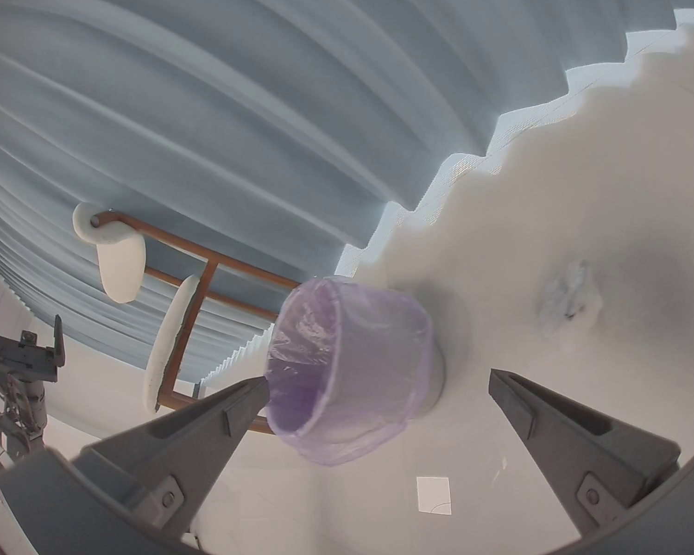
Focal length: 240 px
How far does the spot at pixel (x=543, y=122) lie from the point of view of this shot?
14.0 inches
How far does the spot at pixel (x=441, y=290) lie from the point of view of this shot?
18.1 inches
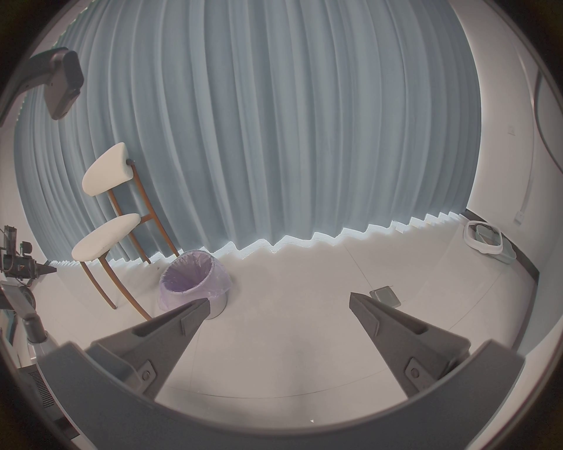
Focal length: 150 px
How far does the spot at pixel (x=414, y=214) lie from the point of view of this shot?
40.3 inches
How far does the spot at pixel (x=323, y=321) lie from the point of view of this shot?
21.1 inches
